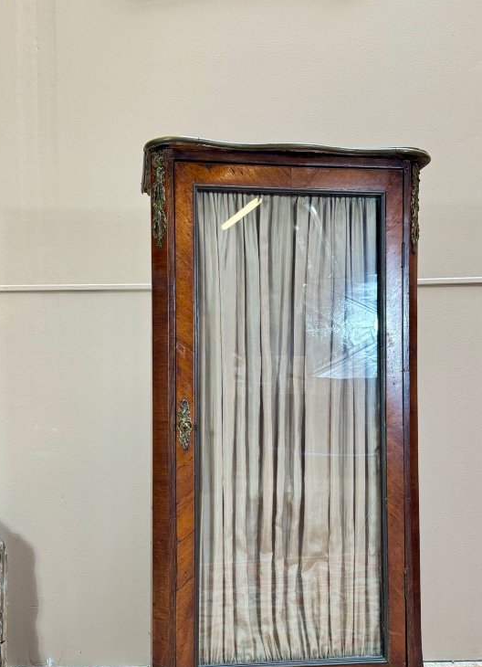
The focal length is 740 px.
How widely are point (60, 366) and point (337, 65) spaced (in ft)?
4.87

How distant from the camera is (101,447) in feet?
8.85

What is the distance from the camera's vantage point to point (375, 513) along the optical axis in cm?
202

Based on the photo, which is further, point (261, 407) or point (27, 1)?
point (27, 1)

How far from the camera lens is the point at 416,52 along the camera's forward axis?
2.78 metres

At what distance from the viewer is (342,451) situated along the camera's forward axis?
2032 millimetres

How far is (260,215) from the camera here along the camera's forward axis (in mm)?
2044

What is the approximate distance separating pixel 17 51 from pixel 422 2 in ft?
4.83

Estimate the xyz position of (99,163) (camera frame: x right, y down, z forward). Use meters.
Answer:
(-0.51, -0.61, 2.77)

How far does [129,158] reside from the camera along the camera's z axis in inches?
109

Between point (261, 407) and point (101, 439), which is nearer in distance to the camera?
point (261, 407)

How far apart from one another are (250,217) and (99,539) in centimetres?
134

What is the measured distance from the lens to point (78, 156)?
2770 millimetres

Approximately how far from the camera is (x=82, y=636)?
2642mm

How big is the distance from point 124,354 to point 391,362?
3.54 ft

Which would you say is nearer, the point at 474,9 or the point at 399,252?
the point at 399,252

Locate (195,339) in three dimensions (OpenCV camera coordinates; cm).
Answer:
(-12, 2, 200)

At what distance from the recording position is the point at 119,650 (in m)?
2.64

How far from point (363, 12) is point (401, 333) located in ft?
4.50

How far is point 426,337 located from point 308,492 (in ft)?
3.12

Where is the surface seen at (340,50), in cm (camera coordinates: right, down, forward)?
(36, -102, 278)
